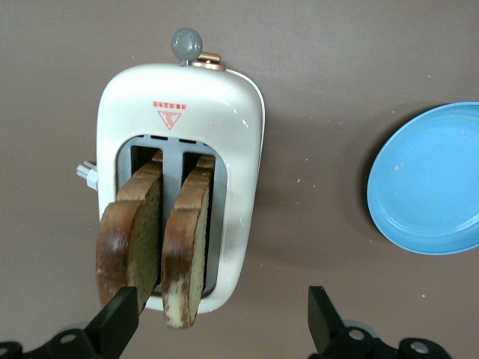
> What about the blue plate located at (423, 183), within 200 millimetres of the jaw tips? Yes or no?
no
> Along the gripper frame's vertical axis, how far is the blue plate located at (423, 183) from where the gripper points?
up by 43 millimetres
